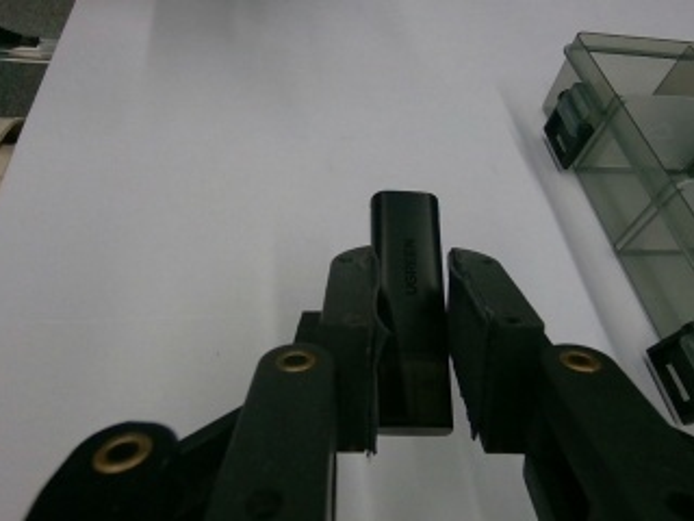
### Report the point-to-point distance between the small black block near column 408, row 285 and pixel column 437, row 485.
7.4 centimetres.

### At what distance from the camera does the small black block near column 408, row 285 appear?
9.3 centimetres.

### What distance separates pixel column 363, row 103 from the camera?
23.2 centimetres.

